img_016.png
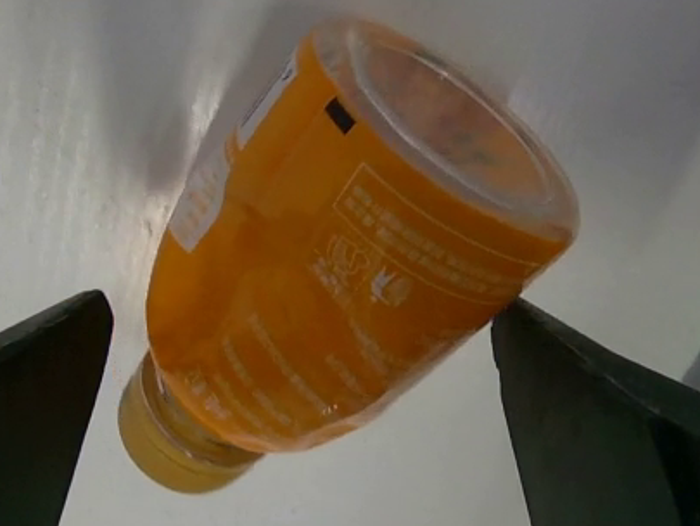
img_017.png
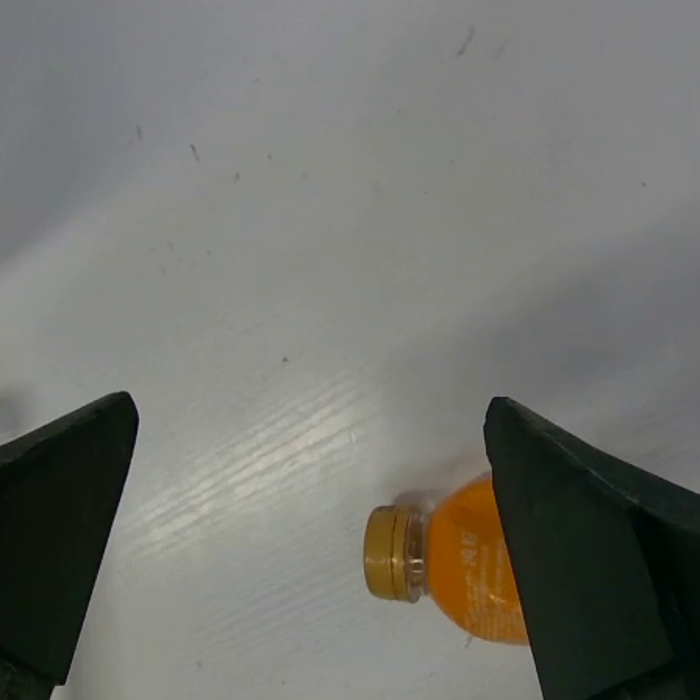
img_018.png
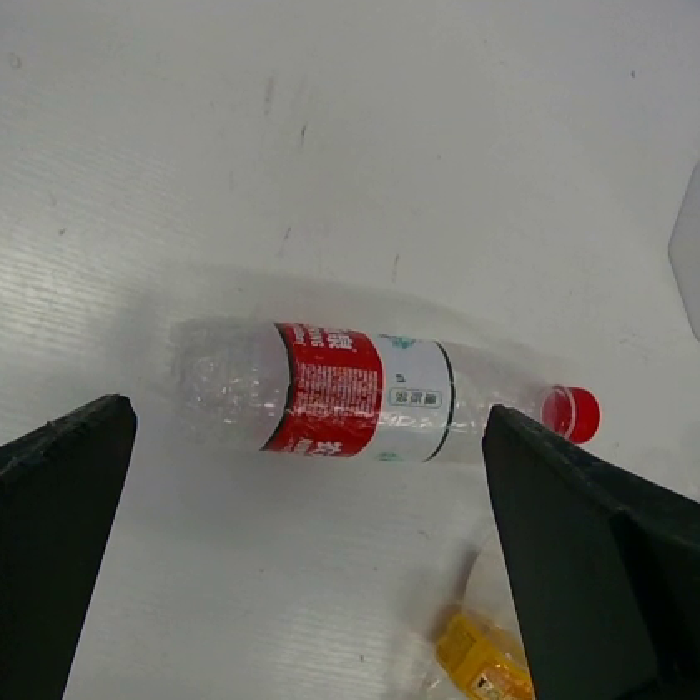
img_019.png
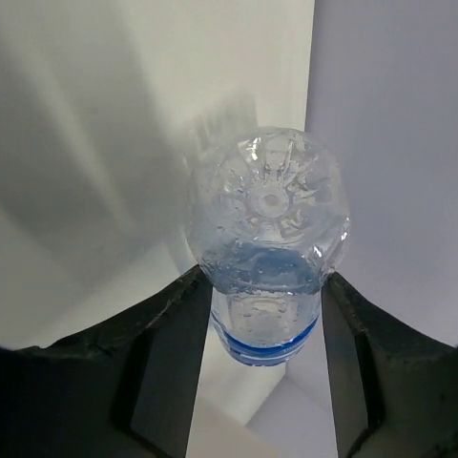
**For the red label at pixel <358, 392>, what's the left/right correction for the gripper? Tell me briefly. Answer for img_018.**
Maybe 0.7 inches to the right.

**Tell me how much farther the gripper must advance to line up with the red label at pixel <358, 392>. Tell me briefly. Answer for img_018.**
3.4 inches or so.

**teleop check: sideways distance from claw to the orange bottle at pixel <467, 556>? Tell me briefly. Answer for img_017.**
Looks like 2.3 inches to the right.

